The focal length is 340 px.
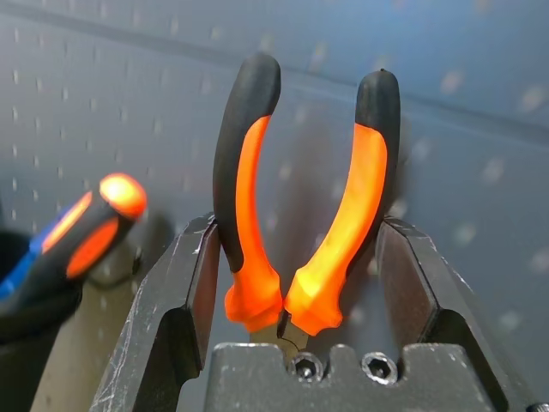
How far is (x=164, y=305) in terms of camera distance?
0.279ft

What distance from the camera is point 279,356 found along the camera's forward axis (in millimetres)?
66

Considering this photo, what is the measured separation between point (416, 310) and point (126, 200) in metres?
0.124

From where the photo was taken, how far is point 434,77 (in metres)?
0.129

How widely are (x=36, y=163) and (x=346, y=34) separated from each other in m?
0.222

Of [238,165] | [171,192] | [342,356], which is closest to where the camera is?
[342,356]

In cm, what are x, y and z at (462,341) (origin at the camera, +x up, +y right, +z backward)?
(-3.4, 4.7, -8.3)

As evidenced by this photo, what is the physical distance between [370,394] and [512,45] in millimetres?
126

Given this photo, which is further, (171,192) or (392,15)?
(171,192)

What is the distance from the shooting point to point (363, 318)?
15.0 centimetres

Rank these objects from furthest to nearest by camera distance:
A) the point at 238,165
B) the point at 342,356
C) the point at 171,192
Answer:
the point at 171,192, the point at 238,165, the point at 342,356

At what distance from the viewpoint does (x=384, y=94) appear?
112 millimetres

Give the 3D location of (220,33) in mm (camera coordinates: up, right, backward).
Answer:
(82, -24, -163)

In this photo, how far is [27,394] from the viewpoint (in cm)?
15.1

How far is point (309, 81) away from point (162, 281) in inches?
4.09

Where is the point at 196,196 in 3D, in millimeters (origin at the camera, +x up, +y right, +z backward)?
(4, -39, -180)

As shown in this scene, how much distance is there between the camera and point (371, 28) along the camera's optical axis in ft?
0.446

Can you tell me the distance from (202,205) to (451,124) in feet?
0.395

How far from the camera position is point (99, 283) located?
0.738ft

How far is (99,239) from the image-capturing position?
15.0cm

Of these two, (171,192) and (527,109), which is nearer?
(527,109)

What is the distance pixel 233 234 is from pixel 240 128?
0.121 ft
